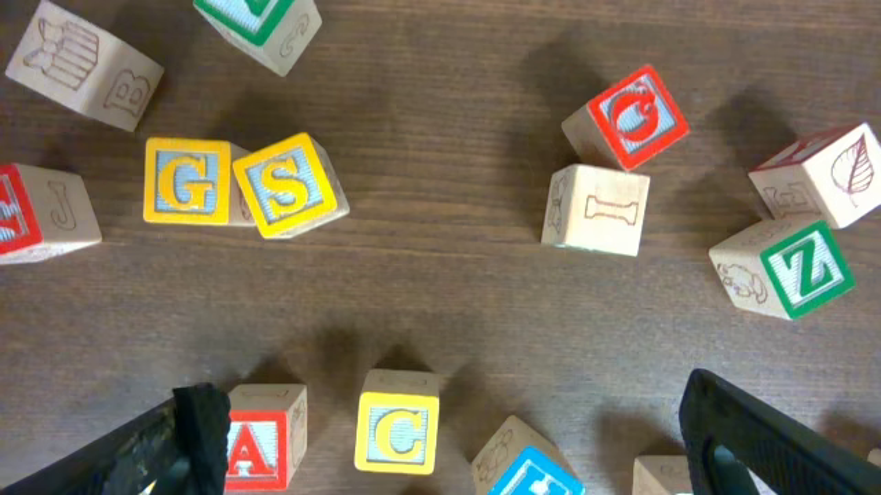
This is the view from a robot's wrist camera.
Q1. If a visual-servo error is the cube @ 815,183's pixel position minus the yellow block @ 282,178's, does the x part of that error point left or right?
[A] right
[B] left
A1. A

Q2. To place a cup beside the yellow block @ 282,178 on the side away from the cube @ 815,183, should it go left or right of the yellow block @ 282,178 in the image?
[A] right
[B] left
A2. B

